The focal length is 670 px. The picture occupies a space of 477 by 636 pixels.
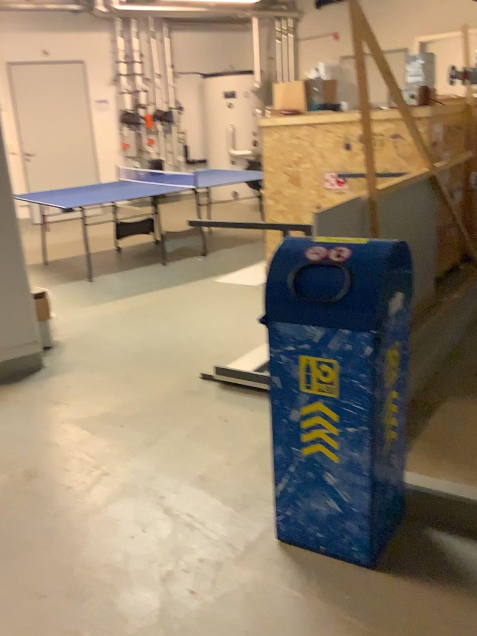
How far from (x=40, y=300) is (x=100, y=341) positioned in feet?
1.96

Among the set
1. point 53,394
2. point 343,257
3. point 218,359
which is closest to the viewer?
point 343,257

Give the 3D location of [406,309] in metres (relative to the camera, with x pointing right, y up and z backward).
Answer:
(0.51, 0.02, -2.04)

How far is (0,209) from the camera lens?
12.5 feet

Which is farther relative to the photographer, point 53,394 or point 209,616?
point 53,394

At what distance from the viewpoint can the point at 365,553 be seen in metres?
2.24

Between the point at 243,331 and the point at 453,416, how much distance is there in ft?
5.44

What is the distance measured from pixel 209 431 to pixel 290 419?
1126 mm

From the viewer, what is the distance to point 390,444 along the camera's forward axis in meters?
2.16

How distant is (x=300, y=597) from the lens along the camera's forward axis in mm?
2121

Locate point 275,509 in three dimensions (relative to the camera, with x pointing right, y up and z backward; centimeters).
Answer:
(13, -69, -238)

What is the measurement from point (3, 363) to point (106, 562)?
6.81 ft

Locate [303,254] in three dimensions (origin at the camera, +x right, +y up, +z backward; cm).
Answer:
(20, 20, -209)

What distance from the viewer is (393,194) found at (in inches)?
172

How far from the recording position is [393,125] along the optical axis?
505 centimetres

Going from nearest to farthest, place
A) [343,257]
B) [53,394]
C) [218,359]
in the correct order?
[343,257] < [53,394] < [218,359]

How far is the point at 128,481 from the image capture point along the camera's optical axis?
2853 millimetres

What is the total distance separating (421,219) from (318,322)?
8.57 feet

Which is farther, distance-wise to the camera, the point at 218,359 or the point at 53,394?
the point at 218,359

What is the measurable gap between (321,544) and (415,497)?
41cm

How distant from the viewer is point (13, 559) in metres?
2.37

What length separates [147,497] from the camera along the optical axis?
2.73 metres
